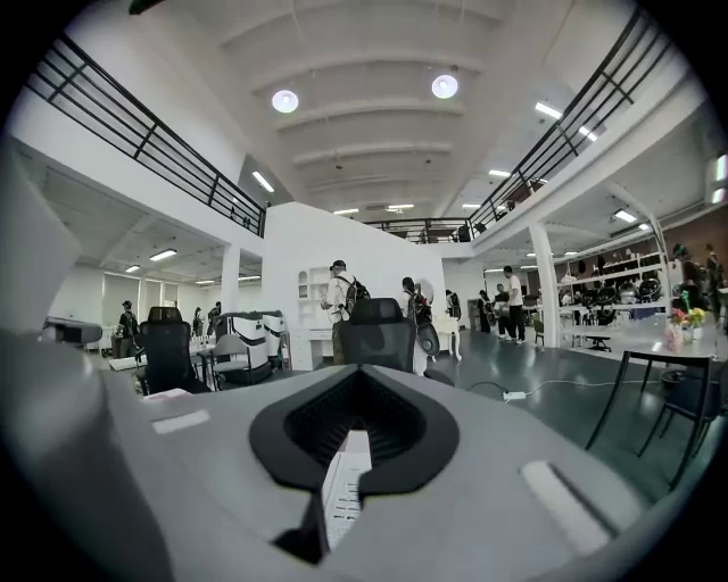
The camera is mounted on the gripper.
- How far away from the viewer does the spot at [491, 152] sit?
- 3.59 m
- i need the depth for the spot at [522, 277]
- 5.21 m
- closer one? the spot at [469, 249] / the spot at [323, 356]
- The spot at [323, 356]
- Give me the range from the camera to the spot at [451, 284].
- 5.33 m
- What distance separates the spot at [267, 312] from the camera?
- 3.06 m
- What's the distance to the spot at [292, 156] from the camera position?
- 4.93 m
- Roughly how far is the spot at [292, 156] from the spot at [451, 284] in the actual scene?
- 6.98 m
